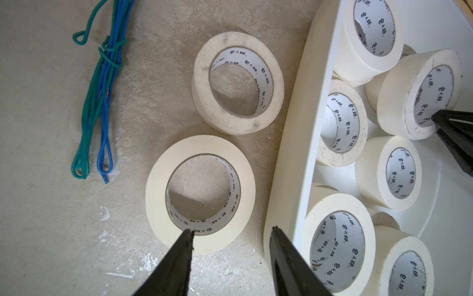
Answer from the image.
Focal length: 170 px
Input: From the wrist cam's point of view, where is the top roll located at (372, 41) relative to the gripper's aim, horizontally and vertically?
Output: 21.0cm to the right, then 10.6cm up.
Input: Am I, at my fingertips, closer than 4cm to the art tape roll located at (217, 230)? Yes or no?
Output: No.
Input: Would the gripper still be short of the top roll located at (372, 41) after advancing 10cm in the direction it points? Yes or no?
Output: Yes.
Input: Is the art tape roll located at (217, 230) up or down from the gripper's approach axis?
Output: Down.
